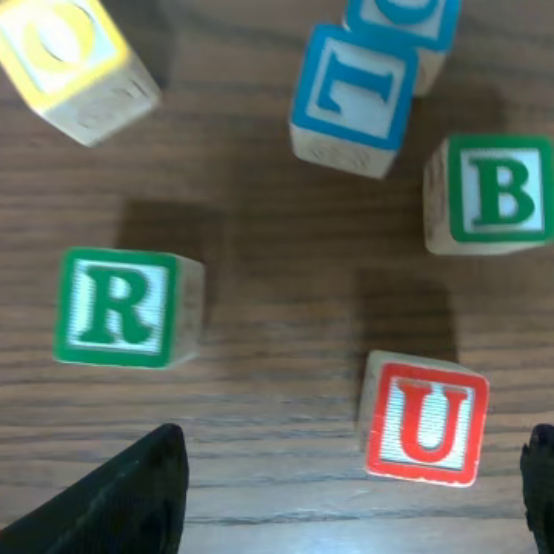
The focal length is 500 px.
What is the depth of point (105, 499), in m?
0.066
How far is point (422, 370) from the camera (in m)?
0.132
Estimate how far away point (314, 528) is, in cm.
15.8
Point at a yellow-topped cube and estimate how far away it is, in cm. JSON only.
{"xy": [76, 70], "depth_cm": 12.9}
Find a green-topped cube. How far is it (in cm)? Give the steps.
Location: (130, 291)
Edges: (61, 303), (200, 315)
Span in the image = √((200 - 61)² + (315 - 303)²) = 140 px
Real span ≈ 3.6 cm
Distance = focal length × real span / span in the image = 500 × 3.6 / 140 = 12.9 cm
